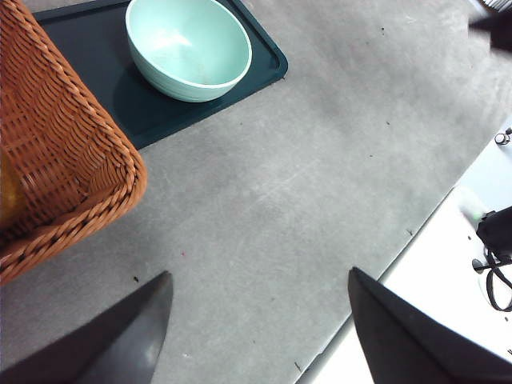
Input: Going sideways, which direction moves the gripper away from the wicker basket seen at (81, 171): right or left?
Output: right
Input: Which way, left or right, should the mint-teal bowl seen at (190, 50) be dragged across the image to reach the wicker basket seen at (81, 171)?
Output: left
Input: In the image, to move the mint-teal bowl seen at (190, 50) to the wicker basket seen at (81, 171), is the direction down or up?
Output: down
